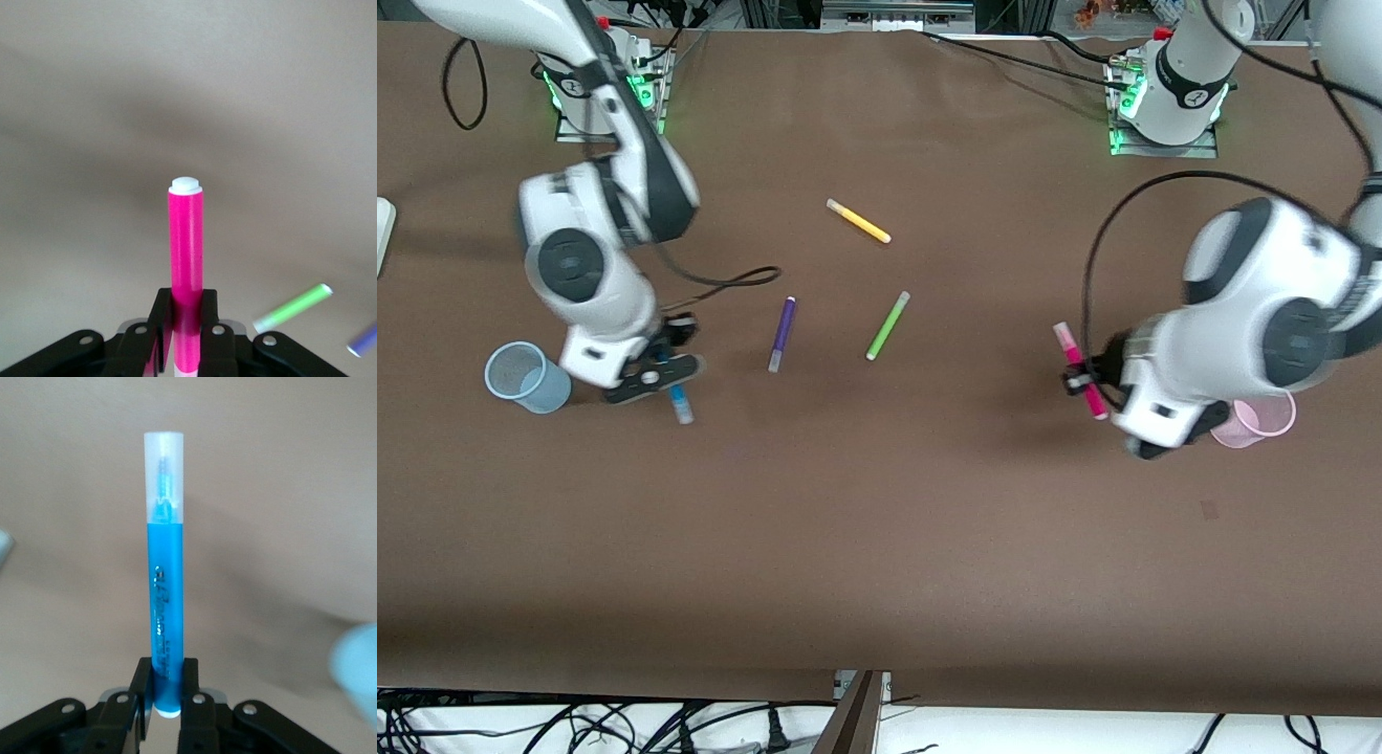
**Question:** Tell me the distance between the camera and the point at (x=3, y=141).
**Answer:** 13.3 inches

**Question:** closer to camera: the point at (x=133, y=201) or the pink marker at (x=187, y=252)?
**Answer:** the pink marker at (x=187, y=252)

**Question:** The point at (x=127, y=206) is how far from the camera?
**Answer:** 14.9 inches

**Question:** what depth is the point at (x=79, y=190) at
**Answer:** 14.5 inches

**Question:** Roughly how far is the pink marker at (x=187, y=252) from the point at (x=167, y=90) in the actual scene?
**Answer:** 8.8 inches

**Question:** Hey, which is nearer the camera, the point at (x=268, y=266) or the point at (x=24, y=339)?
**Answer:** the point at (x=268, y=266)

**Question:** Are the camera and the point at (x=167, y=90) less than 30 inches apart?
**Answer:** yes

